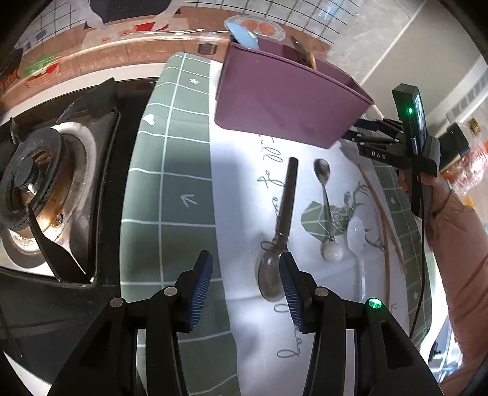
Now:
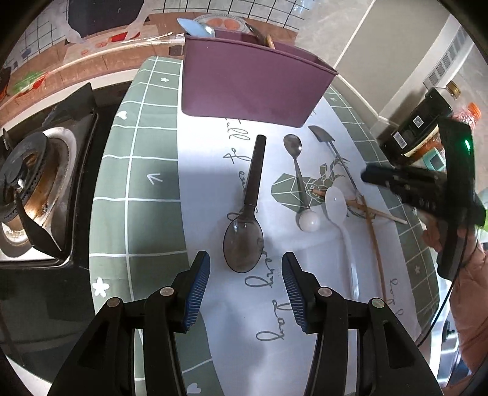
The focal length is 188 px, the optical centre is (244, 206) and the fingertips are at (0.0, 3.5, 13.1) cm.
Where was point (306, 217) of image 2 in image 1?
[331, 248]
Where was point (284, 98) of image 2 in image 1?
[319, 121]
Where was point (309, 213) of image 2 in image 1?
[333, 244]
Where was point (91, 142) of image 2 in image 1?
[113, 145]
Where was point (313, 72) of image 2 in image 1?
[350, 98]
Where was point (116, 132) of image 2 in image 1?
[143, 141]
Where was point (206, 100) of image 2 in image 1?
[240, 113]
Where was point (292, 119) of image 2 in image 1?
[322, 141]
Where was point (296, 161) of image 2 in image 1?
[324, 188]
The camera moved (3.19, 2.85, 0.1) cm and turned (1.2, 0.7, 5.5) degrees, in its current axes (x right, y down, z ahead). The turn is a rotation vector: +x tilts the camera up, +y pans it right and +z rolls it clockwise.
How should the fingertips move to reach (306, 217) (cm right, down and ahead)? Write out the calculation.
Same point in image 1: (331, 248)
Lens distortion: too large to triangulate
Estimated depth ≈ 17.7 cm
Right of the camera ≈ 6.1 cm
Down from the camera ≈ 1.1 cm
From the fingertips = (right, down, depth) - fingertips = (6.1, 1.1, 17.7) - (0.0, 3.5, 13.1) = (6.1, -2.4, 4.6) cm
Between the fingers? no
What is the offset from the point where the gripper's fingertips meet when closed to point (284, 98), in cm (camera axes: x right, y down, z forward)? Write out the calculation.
Same point in image 1: (319, 121)
Lens distortion: too large to triangulate
Estimated depth ≈ 20.7 cm
Right of the camera ≈ 5.0 cm
Down from the camera ≈ -13.8 cm
From the fingertips = (right, down, depth) - fingertips = (5.0, -13.8, 20.7) - (0.0, 3.5, 13.1) = (5.0, -17.3, 7.6) cm
Between the fingers? no
